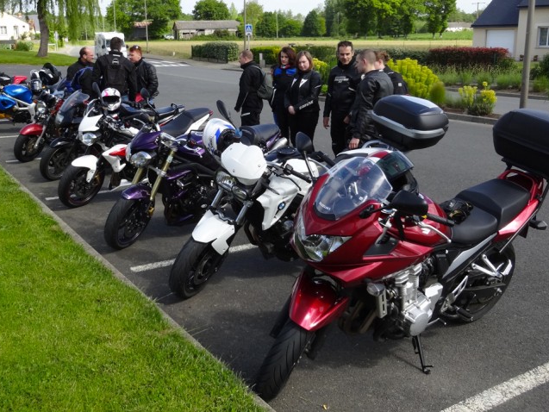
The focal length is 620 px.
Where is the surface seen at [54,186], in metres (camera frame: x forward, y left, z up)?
(8.82, 3.14, 0.28)

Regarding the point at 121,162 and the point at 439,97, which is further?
the point at 439,97

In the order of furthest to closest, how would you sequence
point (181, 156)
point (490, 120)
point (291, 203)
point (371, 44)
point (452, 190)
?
point (371, 44)
point (490, 120)
point (452, 190)
point (181, 156)
point (291, 203)

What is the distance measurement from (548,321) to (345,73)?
4396 millimetres

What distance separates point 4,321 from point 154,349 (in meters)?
1.16

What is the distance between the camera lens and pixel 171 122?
22.1 ft

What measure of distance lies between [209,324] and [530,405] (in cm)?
226

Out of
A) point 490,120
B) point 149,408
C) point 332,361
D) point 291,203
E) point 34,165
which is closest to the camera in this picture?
point 149,408

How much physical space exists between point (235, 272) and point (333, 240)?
8.42 ft

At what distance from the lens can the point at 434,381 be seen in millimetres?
3999

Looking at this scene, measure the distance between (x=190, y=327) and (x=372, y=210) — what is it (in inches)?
78.3

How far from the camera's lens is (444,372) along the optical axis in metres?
4.10

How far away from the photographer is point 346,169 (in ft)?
11.7

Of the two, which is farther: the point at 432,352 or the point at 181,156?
the point at 181,156

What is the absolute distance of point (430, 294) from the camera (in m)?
3.97

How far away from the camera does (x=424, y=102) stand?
4.57 metres

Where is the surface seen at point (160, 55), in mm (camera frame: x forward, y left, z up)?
(62481, 11443, 15125)

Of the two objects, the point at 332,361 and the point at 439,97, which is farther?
the point at 439,97

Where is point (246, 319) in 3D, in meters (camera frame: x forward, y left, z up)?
(4.85, 0.22, -0.88)

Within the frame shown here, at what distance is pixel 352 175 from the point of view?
350 centimetres

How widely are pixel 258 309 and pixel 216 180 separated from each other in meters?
1.09

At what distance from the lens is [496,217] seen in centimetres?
424

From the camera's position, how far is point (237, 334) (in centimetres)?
459
